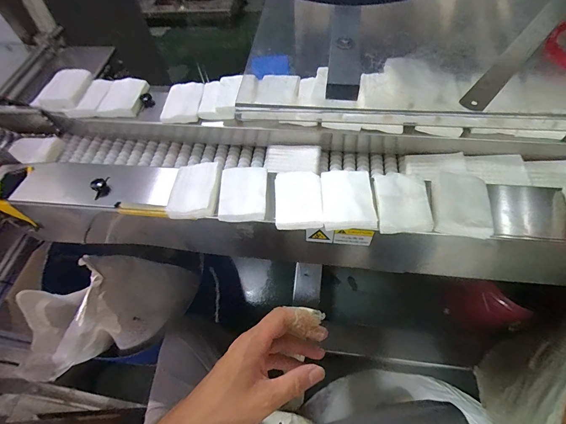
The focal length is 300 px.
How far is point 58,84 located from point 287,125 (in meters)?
0.461

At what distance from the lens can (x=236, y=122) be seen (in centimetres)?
61.0

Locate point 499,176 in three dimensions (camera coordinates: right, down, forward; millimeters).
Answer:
(382, -63, 536)

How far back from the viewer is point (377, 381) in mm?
1128

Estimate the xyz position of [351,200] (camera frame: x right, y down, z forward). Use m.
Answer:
(0.101, -0.016, 0.449)

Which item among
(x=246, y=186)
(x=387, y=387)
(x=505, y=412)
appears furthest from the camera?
(x=387, y=387)

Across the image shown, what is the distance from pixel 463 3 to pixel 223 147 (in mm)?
736

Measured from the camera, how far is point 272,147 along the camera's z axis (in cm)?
60.3

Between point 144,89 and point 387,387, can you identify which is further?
point 387,387

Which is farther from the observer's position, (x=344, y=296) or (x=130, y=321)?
(x=344, y=296)

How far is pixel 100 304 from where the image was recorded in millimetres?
713

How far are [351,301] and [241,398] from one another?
1.110m

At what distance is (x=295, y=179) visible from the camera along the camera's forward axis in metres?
0.481

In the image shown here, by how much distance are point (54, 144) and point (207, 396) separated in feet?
2.074

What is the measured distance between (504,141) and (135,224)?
33.88 inches

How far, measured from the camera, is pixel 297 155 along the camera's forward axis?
58.7cm

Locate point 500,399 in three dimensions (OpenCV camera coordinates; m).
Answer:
(0.609, 0.527, 0.852)

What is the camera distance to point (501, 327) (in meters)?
1.001

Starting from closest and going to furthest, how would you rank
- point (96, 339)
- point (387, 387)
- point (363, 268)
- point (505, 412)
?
point (96, 339)
point (505, 412)
point (387, 387)
point (363, 268)

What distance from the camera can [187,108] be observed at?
23.09 inches

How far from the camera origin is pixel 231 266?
4.424ft

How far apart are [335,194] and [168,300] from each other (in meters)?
0.631

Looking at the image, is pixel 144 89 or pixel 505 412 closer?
pixel 144 89
